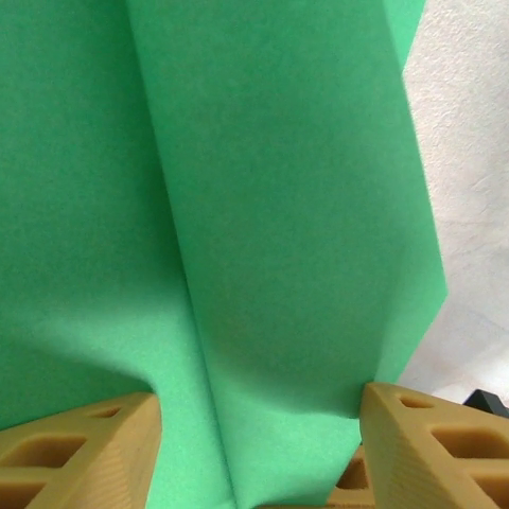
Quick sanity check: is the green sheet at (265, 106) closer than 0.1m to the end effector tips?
Yes.
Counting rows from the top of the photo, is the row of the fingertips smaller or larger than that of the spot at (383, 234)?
Larger.
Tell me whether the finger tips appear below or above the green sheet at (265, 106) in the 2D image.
Below.
